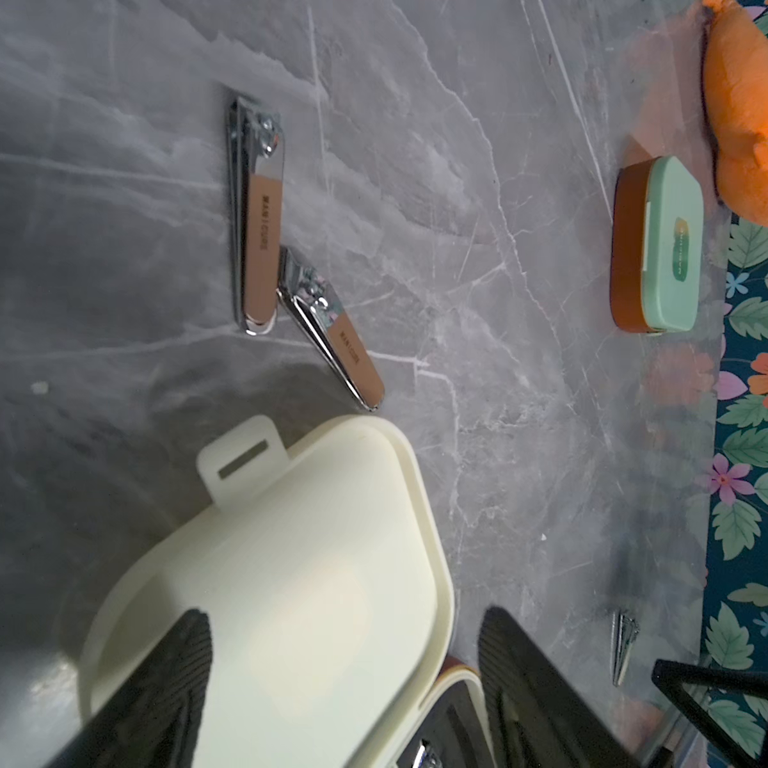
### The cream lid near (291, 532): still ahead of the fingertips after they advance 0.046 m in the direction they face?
no

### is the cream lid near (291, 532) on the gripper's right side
no

